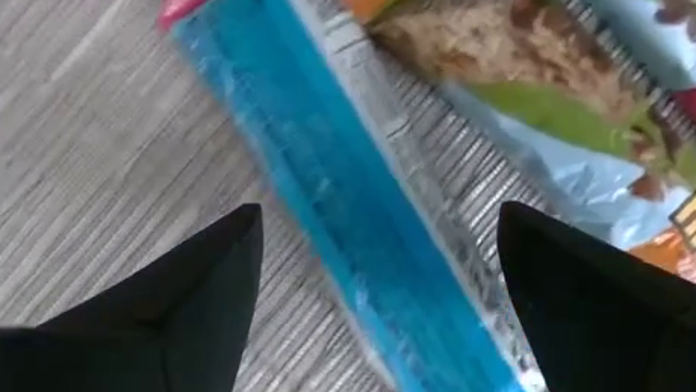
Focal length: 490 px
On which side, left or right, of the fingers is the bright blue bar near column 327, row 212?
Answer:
left
